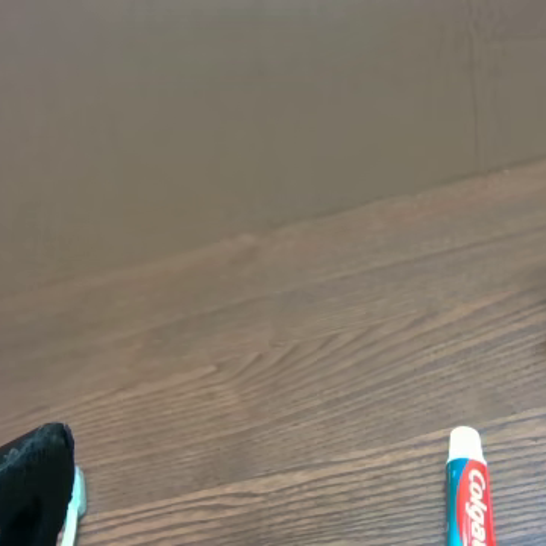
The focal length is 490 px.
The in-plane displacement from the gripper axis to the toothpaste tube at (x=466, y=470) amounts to 7.5 centimetres right and 12.4 centimetres down.
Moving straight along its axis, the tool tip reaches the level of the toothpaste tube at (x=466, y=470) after 10.7 centimetres.
